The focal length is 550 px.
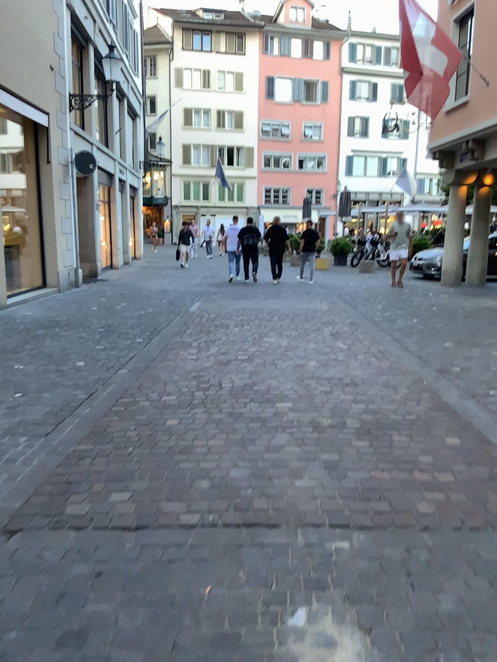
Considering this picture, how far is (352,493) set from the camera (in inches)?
105

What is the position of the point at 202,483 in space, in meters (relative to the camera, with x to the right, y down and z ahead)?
(-0.23, 0.82, 2.80)

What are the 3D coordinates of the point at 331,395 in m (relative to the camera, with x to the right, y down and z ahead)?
(0.66, 0.56, 4.30)

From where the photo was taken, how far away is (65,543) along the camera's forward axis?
226 cm

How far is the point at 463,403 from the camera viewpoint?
420 cm

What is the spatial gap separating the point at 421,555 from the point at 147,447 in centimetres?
173

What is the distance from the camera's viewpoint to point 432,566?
2.08m

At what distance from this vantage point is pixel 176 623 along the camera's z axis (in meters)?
1.77

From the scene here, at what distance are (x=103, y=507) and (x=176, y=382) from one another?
7.10ft

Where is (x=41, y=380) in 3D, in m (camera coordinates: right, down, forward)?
(-1.77, 0.49, 4.71)

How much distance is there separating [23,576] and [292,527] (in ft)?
3.55

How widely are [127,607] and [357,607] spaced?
2.54 feet

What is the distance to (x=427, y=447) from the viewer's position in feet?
10.8

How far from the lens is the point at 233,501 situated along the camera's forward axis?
260cm

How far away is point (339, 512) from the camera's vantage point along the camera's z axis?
250 centimetres

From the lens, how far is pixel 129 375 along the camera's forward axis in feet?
16.4

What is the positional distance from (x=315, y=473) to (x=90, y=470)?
122cm
